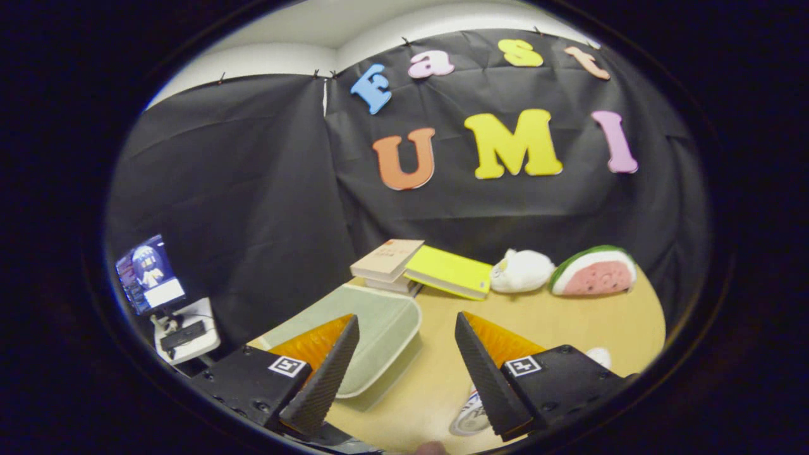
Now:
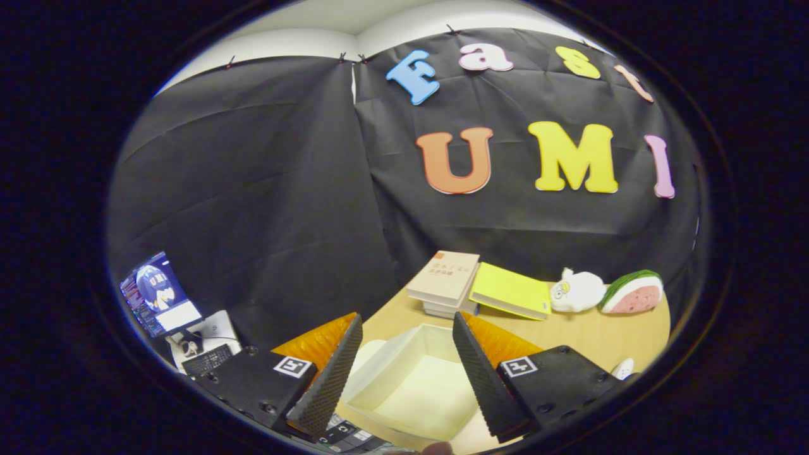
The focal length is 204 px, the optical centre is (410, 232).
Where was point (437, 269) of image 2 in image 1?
[381, 252]
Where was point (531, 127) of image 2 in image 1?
[467, 122]
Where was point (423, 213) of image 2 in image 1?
[380, 210]
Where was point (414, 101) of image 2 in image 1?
[372, 111]
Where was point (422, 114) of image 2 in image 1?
[377, 122]
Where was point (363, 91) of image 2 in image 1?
[332, 105]
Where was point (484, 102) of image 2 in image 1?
[427, 104]
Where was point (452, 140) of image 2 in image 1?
[401, 142]
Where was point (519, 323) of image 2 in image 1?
[458, 302]
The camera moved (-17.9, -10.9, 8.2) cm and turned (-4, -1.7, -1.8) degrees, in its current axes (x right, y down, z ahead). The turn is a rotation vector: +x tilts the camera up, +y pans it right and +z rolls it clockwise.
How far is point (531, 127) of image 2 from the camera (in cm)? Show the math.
In image 1: (467, 122)
Lens distortion: too large to triangulate
Depth by eye: about 57.8 cm
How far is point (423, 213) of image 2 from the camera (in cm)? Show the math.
In image 1: (380, 210)
Lens distortion: small
With the camera's turn undone = (380, 210) rotated by (4, 1.7, 1.8) degrees = (387, 195)
Parallax in x = 387 - 423 = -36 px
Pixels from centre = 387 - 410 = -23 px
Depth = (focal length * move right - pixels from centre * move ahead) / parallax = (204 * (-17.9) - (-23) * 8.2) / (-36) = (-3651.6 - (-188.6)) / (-36) = -3463 / (-36) = 96.2 cm
